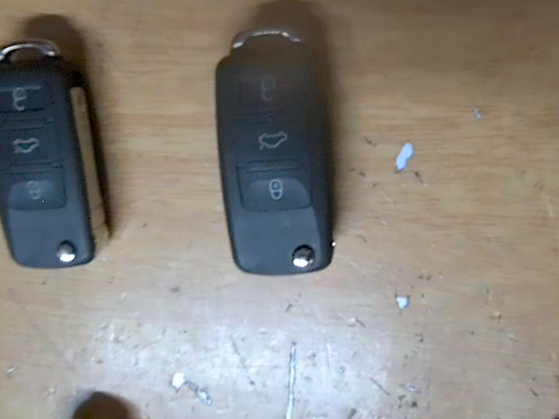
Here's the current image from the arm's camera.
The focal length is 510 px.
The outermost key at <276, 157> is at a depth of 14.5 cm.
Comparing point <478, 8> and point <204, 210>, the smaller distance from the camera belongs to point <478, 8>.
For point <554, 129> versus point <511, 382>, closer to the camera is point <554, 129>.
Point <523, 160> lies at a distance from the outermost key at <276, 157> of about 7.3 cm.
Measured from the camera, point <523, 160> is 14.8 cm away.
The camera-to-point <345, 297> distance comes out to 17.1 cm.
